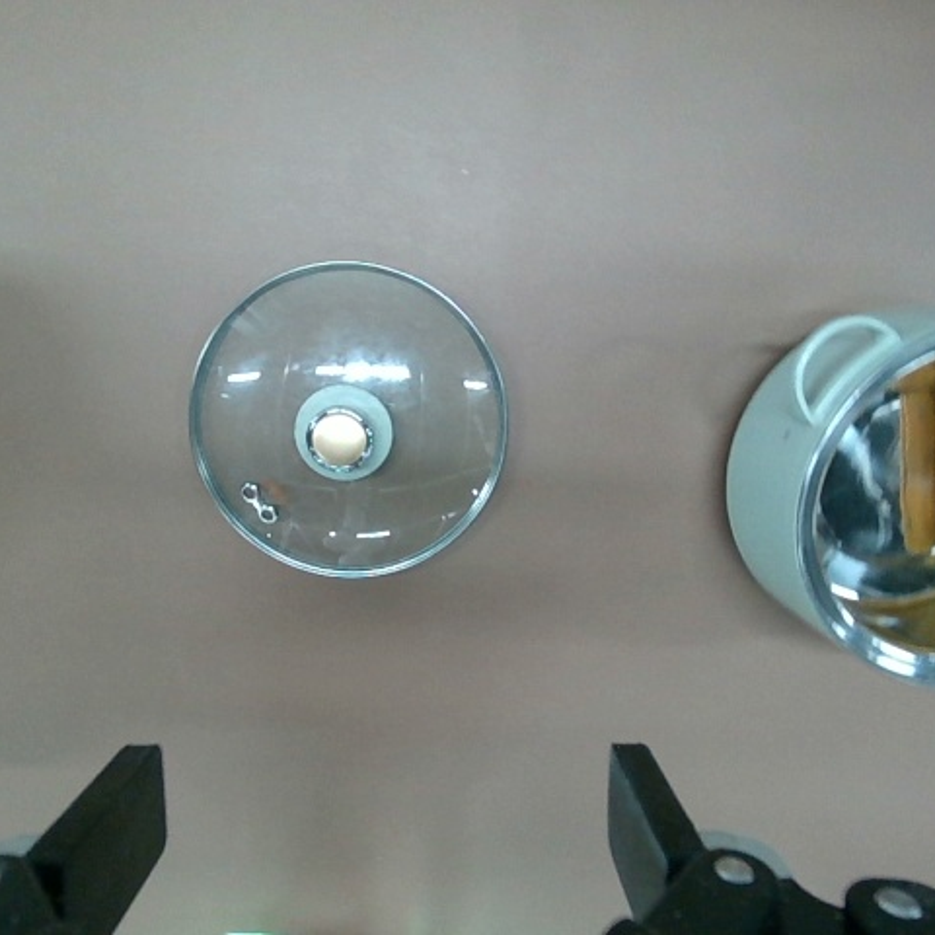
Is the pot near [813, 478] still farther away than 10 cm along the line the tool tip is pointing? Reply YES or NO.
YES
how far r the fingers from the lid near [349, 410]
about 38.6 cm
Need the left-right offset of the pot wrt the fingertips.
right: 23.8 cm
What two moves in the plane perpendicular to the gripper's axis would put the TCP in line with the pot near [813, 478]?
right: 23.8 cm, up: 3.5 cm
